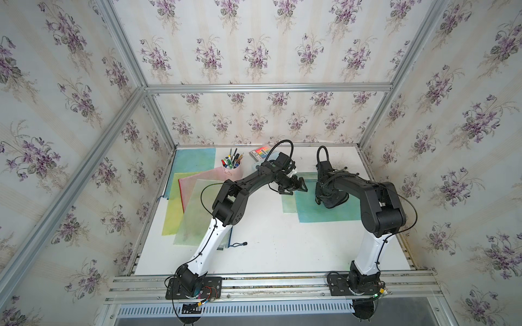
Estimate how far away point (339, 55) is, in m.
0.894
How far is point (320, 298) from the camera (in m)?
0.733
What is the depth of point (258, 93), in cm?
103.2
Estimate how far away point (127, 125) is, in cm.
86.8
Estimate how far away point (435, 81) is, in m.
0.774
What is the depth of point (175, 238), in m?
0.860
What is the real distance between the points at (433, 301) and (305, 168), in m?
0.735
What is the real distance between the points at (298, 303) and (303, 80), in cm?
95.9
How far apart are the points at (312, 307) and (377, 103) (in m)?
0.998
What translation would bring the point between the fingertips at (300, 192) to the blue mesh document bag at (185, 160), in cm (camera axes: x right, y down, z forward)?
-63.7, -15.9, 18.1
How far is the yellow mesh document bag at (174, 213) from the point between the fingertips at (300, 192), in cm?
61.2
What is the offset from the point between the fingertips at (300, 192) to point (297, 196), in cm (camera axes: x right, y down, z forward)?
-1.1, 2.5, 3.0
